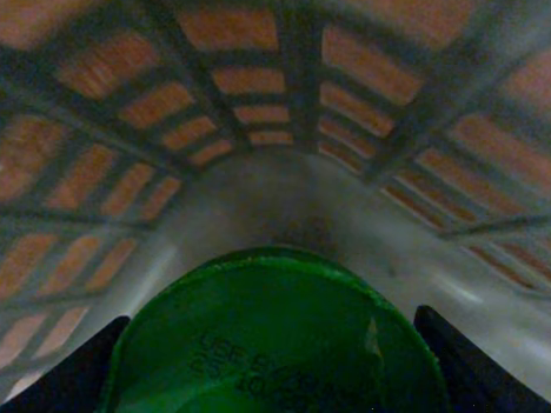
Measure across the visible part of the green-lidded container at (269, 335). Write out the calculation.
True size ≈ 5.8 cm
Edge pixels: (125, 330), (415, 330)
Size in pixels = 415 − 125 = 290 px
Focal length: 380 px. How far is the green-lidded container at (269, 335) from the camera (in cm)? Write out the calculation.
Depth = focal length × true size ÷ size in pixels = 380 × 5.8 ÷ 290 = 7.6 cm
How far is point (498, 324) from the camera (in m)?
0.153
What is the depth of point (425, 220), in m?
0.160
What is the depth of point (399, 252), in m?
0.162
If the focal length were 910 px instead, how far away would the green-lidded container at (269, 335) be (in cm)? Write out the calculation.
Depth = focal length × true size ÷ size in pixels = 910 × 5.8 ÷ 290 = 18.2 cm
